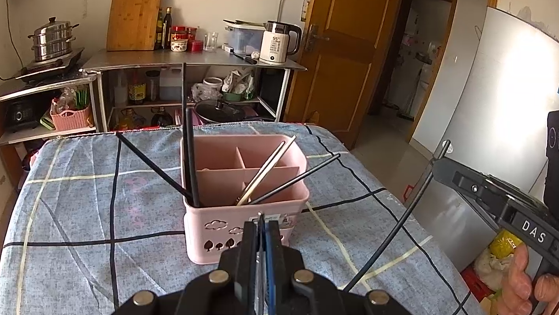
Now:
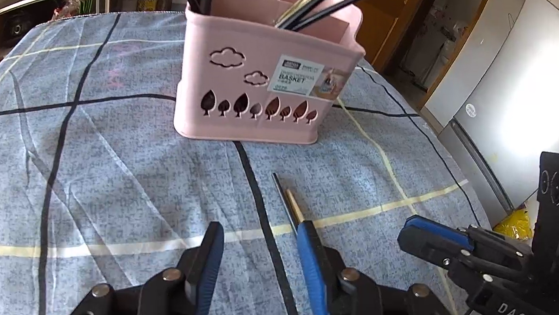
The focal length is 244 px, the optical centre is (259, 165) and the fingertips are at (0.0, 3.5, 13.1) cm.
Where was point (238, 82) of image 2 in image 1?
[225, 234]
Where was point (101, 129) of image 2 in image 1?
[139, 263]
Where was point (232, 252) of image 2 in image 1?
out of view
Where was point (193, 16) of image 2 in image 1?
[190, 210]
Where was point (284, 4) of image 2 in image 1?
[249, 171]
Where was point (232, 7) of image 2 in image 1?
[213, 181]
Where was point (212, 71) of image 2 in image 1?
[208, 232]
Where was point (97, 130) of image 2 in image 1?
[137, 265]
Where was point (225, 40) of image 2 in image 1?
[212, 217]
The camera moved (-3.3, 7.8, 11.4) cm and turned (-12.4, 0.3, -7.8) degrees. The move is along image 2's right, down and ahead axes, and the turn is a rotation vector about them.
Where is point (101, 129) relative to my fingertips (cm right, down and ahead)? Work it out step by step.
Match in image 1: (139, 263)
Lens distortion: too large to triangulate
Estimated depth ≈ 18.2 cm
Right of the camera ≈ -14.0 cm
Down from the camera ≈ -3.2 cm
Offset = (right, down, depth) − fingertips = (-14.0, -3.2, 18.2) − (0.0, 3.5, 13.1) = (-14.0, -6.7, 5.1) cm
Between the fingers? no
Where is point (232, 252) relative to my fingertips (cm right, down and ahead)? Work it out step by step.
Match in image 1: out of view, so can't triangulate
Estimated depth ≈ 15.3 cm
Right of the camera ≈ -1.8 cm
Down from the camera ≈ 5.8 cm
Offset = (right, down, depth) − fingertips = (-1.8, 5.8, 15.3) − (0.0, 3.5, 13.1) = (-1.8, 2.3, 2.2) cm
Between the fingers? no
